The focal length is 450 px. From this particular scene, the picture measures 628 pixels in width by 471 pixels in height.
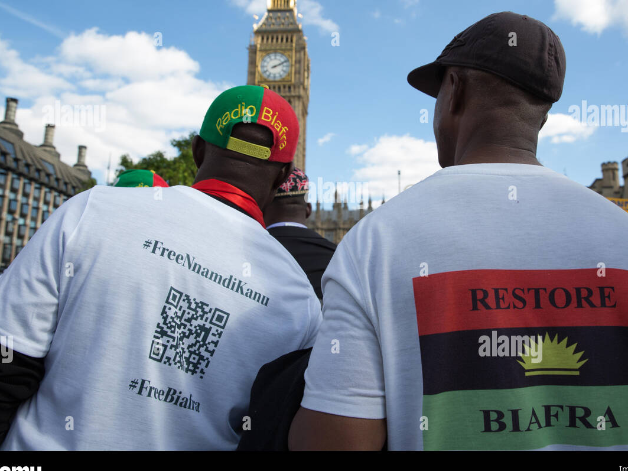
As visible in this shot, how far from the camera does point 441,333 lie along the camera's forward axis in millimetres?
1010

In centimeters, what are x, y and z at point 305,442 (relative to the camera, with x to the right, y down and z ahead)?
(-2, 48, 106)

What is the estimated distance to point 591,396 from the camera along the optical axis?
1.00 m

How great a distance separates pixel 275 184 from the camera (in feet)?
6.76

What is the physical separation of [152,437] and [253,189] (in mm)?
967

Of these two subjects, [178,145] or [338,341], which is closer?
[338,341]

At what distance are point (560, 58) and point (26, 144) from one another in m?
71.5

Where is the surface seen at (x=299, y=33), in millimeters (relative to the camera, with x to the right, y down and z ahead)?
(-1906, -27355, 60406)

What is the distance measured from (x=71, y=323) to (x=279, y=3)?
7061 centimetres

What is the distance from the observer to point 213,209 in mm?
1620

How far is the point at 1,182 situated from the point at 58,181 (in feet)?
40.6

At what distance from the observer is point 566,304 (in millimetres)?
1016

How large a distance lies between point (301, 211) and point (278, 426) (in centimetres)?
280

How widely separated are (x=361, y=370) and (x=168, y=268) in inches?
28.8

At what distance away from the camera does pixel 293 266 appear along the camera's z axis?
1.74m

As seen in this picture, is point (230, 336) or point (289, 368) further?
point (230, 336)

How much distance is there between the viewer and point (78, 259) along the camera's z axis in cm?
139

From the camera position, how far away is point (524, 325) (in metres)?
1.01

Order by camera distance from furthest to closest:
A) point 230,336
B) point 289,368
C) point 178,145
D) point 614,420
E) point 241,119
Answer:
point 178,145 → point 241,119 → point 230,336 → point 289,368 → point 614,420

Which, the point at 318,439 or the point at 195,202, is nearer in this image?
the point at 318,439

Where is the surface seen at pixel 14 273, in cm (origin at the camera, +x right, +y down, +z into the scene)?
(-86, 11, 135)

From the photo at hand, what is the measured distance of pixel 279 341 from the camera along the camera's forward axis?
1.58 meters

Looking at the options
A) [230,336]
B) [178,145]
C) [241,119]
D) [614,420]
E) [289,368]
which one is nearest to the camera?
[614,420]
